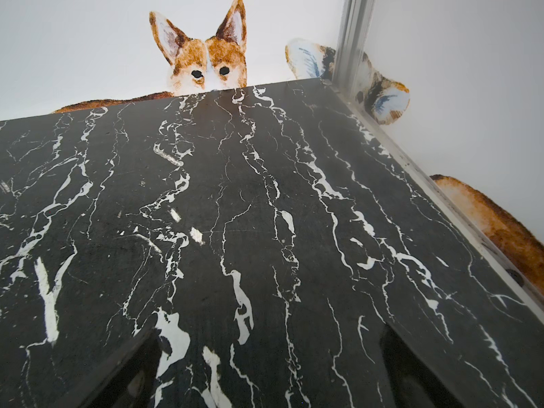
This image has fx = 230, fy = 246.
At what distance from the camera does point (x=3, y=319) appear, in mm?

169 mm from the camera.

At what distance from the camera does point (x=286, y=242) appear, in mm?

203 mm from the camera.

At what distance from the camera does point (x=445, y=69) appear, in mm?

270 mm from the camera.

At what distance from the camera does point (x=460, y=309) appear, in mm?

165 mm from the camera.

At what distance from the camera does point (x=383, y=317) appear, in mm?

163 mm from the camera.

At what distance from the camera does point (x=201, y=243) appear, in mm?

205 mm from the camera.

